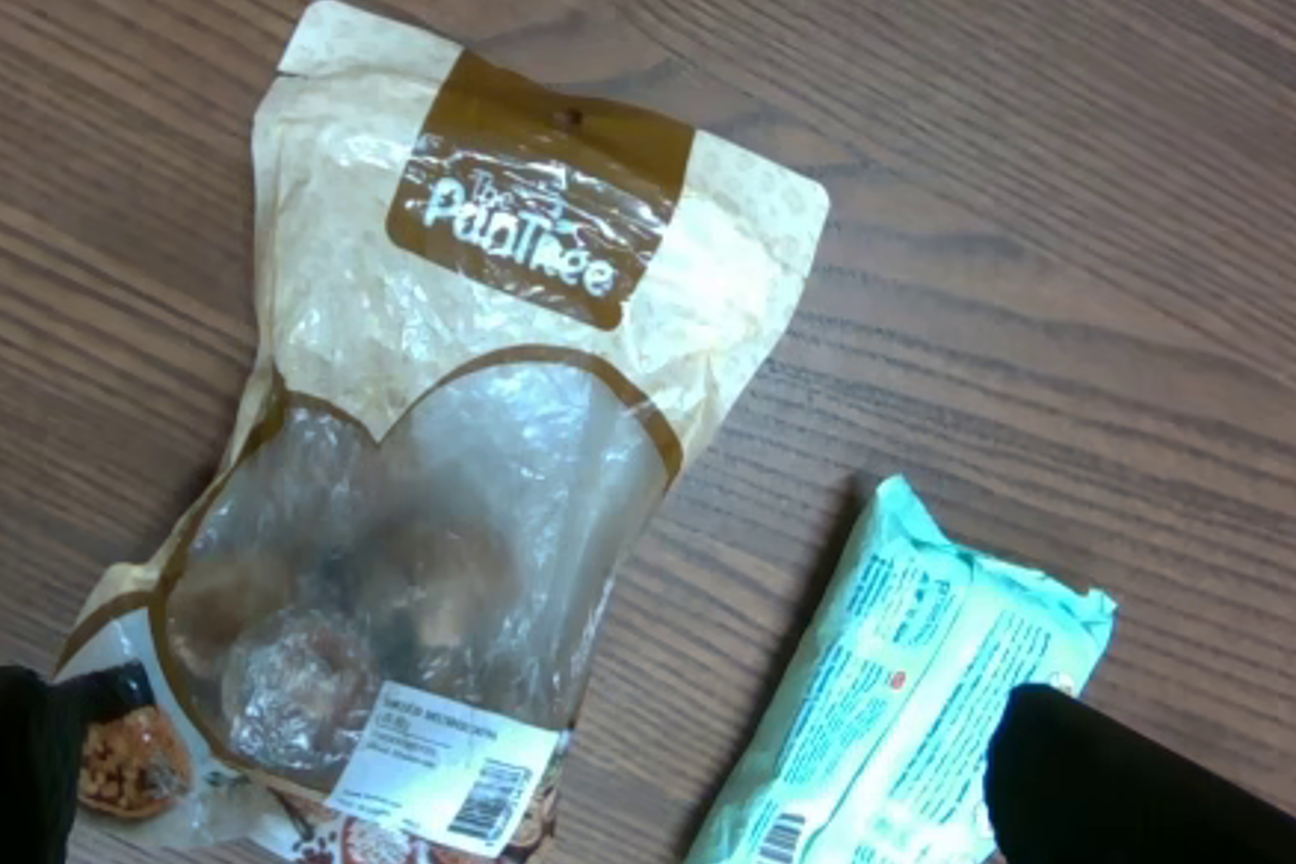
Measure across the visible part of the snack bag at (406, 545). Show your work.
Physical span ~ 20.8 cm
Opposite edges: (294, 860), (566, 99)
Span in the image = sqrt((566 - 294)**2 + (860 - 99)**2) = 808 px
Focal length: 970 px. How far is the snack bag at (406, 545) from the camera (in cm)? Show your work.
Depth = focal length * physical span / span in the image = 970 * 20.8 / 808 = 25.0 cm
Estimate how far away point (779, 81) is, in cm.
27.8
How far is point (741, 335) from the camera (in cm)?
26.7
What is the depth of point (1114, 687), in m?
0.288
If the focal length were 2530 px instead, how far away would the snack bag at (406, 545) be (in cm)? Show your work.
Depth = focal length * physical span / span in the image = 2530 * 20.8 / 808 = 65.1 cm
